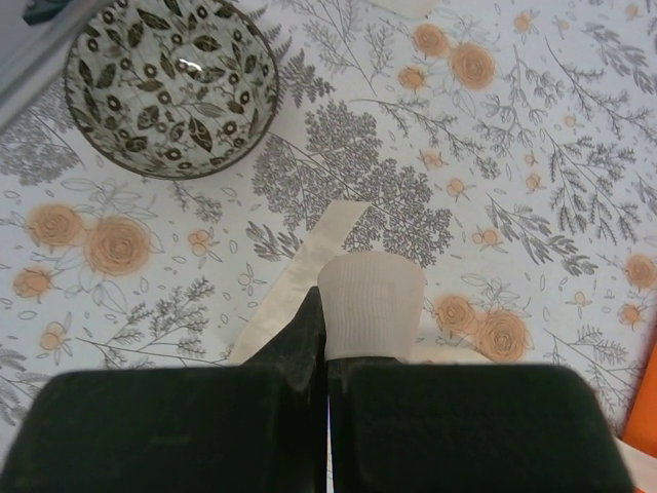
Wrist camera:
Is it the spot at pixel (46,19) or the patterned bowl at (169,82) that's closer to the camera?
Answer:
The patterned bowl at (169,82).
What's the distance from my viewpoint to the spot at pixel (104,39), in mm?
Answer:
233 mm.
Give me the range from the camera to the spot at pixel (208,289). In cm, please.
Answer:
27.3 cm.
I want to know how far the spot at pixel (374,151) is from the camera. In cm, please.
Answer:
30.6 cm.
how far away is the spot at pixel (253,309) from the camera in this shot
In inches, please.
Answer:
10.9 in.
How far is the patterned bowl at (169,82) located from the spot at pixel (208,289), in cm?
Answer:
14.2 cm.
